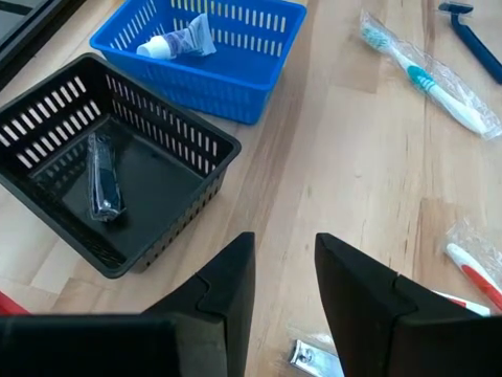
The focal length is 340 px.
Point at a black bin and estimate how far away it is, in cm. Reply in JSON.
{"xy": [161, 165], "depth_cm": 27.5}
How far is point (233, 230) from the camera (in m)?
0.250
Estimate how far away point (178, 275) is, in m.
0.232
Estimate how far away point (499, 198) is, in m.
0.270
